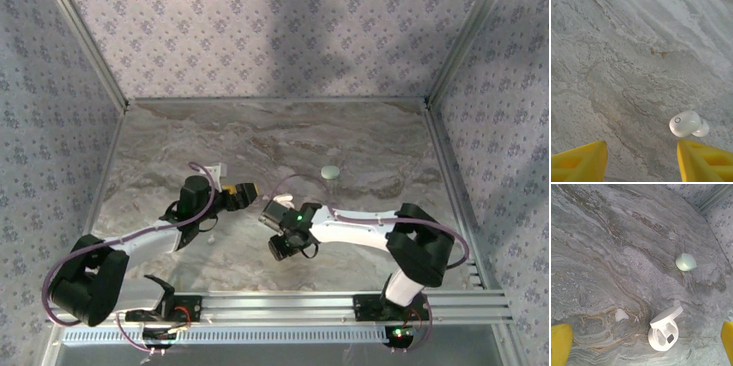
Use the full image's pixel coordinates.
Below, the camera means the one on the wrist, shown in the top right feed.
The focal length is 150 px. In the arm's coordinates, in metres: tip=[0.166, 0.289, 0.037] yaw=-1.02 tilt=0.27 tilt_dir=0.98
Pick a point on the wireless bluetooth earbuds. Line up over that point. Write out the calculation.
Wireless bluetooth earbuds: at (687, 123)
Where the gripper would land: (645, 130)
Offset right in the picture ≈ 0.030 m
Offset up in the picture ≈ 0.009 m
Picture right, in the arm's axes = (cos(yaw), sin(yaw)) = (cos(-1.02), sin(-1.02)) = (0.523, -0.852)
Picture up, in the arm's axes = (-sin(yaw), cos(yaw)) = (0.852, 0.523)
Move = offset right × picture right + offset up × picture up = 0.030 × (0.523, -0.852) + 0.009 × (0.852, 0.523) = (0.023, -0.021) m
Goal = tip + move = (0.166, 0.289) + (0.023, -0.021) = (0.189, 0.268) m
Distance to move = √(0.023² + (-0.021)²) = 0.031 m
Lined up already (within 0.02 m)? 0.031 ≥ 0.02, so no
